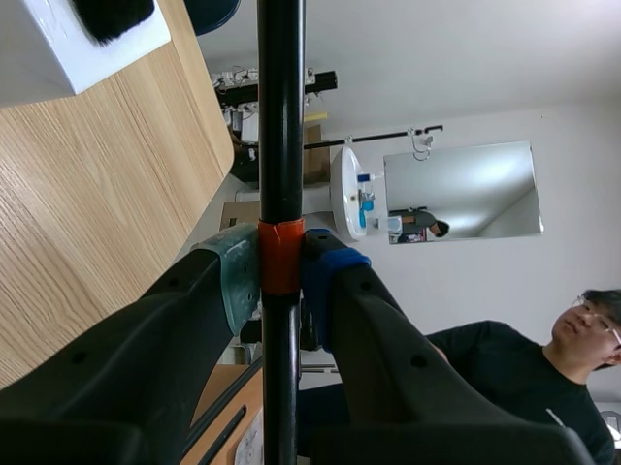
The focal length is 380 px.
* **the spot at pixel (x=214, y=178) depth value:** 2 ft
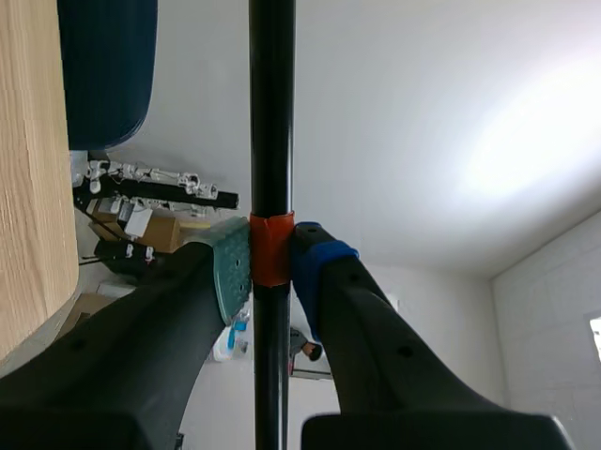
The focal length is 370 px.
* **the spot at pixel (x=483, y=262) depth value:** 8 ft
